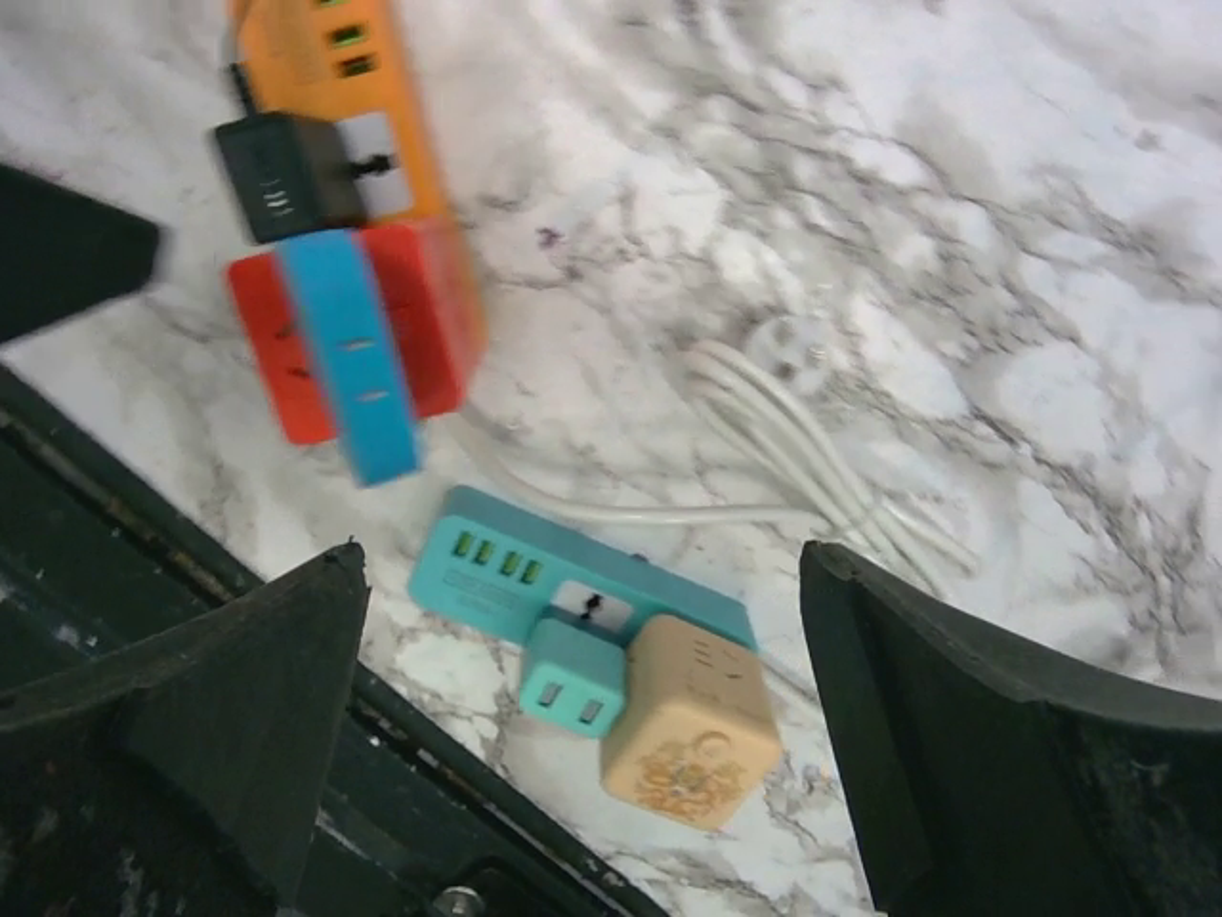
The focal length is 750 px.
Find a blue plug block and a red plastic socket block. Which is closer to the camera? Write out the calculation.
Blue plug block: at (329, 276), depth ≈ 17.3 cm
Red plastic socket block: at (413, 256), depth ≈ 21.9 cm
Compare the depths: 17.3 < 21.9
Closer: blue plug block
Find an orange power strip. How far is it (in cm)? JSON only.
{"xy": [325, 58], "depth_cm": 25.3}
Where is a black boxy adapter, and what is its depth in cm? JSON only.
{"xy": [291, 172], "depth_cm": 22.1}
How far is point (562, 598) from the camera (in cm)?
33.0
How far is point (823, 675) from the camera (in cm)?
13.6
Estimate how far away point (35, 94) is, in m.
0.282
